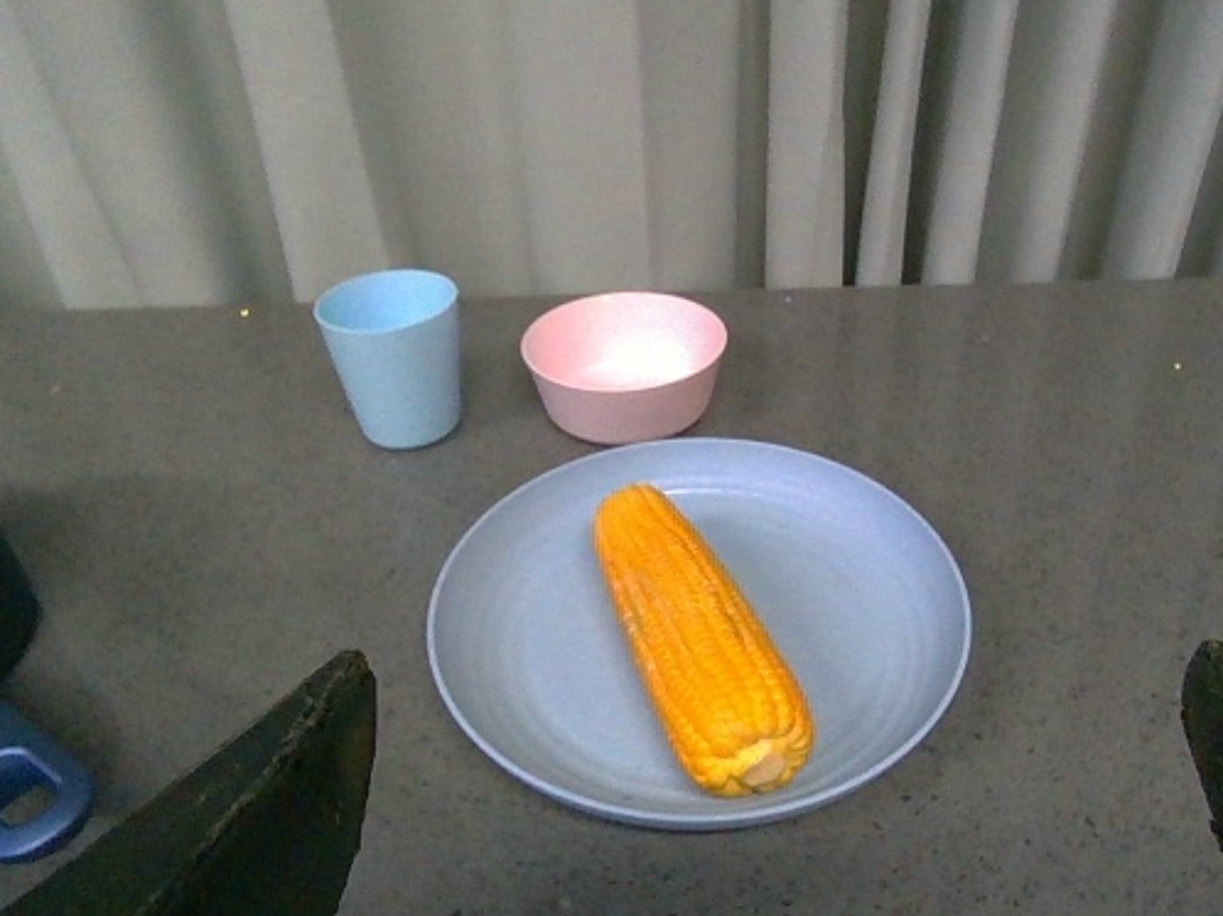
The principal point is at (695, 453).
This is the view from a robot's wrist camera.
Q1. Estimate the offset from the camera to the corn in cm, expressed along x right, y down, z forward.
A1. [1.1, 8.5, 34.7]

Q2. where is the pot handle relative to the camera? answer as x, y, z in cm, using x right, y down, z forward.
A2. [-19.1, 9.7, 27.2]

